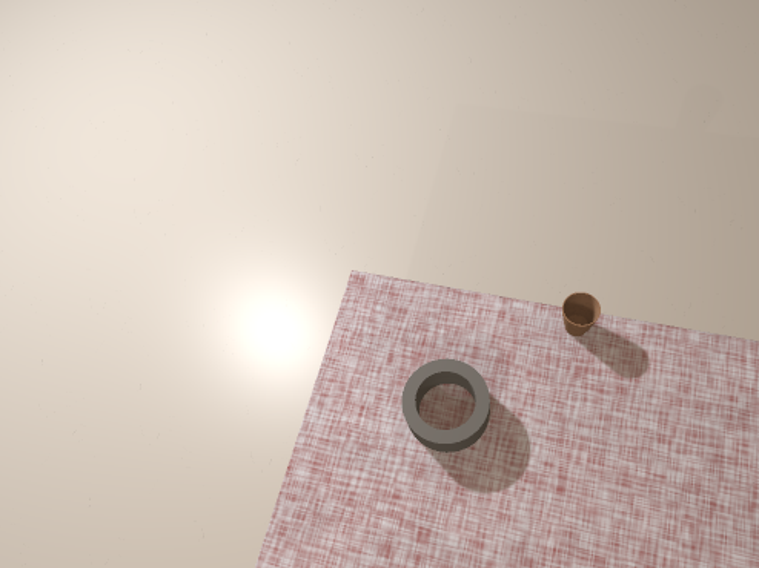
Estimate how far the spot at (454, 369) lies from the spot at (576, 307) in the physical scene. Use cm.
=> 19.1
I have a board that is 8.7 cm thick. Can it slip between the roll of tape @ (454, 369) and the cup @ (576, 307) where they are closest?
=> yes
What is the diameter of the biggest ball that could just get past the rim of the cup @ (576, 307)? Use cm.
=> 4.6
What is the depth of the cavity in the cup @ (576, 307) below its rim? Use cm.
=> 5.1
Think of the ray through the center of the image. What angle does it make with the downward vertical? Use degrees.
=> 29
